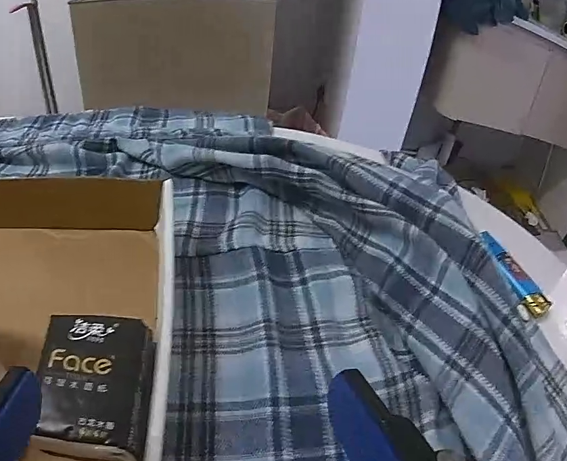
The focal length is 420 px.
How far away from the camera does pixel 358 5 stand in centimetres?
106.7

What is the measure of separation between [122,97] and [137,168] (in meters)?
0.885

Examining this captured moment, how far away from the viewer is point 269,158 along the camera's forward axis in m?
0.279

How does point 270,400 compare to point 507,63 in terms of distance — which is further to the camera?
point 507,63

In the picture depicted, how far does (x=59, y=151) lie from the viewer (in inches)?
11.11

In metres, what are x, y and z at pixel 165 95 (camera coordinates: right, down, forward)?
(-0.309, -0.377, 1.069)

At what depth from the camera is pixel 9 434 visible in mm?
69

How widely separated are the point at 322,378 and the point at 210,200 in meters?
0.145

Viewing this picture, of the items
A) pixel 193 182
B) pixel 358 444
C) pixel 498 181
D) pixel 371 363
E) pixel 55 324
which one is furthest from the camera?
pixel 498 181

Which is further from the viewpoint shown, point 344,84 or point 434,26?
point 344,84

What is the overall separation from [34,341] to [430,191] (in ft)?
0.814

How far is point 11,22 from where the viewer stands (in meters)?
1.206

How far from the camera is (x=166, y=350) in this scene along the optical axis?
0.150 meters

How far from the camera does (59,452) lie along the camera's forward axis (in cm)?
13.8

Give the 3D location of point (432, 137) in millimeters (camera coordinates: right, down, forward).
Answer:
(706, -427, 1823)

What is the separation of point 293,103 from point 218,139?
4.297 ft

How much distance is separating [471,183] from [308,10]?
41.83 inches

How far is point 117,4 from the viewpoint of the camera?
86.8 centimetres

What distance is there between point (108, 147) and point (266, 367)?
21.3 centimetres

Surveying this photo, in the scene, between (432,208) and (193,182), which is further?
(193,182)

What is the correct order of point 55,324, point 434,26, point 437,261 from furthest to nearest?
point 434,26, point 437,261, point 55,324

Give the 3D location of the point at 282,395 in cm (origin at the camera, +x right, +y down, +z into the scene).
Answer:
(0.2, 7.8, 18.9)

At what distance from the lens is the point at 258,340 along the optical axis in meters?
0.208
